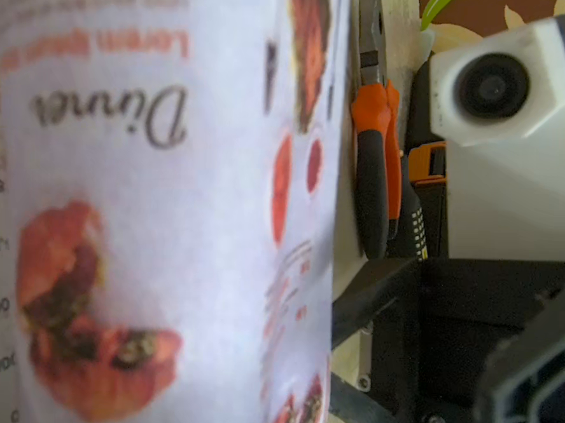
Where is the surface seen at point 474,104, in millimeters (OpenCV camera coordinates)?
(61, -33, 169)

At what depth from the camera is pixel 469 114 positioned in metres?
0.170

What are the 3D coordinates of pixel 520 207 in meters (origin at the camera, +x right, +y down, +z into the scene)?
(0.080, 0.000, 0.179)

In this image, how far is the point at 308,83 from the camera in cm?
7.8

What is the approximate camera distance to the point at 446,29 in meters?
0.564

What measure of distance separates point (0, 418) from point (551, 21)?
188 millimetres

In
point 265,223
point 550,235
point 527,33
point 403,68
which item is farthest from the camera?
point 403,68

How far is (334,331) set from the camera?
0.135 metres

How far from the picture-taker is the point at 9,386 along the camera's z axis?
0.083m

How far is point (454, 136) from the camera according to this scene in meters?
0.173

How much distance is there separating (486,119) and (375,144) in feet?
0.436

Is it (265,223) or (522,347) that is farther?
(522,347)

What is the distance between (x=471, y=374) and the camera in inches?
6.74

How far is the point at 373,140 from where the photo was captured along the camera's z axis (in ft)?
0.987

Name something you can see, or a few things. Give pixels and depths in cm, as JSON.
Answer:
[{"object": "pinkish menu", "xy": [142, 260], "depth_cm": 4.7}]

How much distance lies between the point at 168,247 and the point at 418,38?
1.649ft

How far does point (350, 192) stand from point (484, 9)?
349 millimetres

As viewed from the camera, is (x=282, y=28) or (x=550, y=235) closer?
(x=282, y=28)
